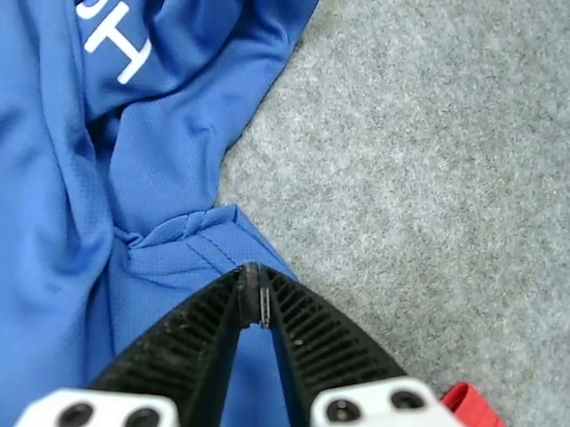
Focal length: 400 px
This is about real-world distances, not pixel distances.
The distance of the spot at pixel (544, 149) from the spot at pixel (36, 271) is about 22.1 cm.
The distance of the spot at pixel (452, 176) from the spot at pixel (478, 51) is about 6.6 cm.
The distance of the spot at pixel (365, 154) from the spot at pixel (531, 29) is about 11.4 cm.
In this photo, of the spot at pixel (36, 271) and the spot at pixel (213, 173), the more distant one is the spot at pixel (213, 173).
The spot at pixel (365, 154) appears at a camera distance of 18.2 cm.
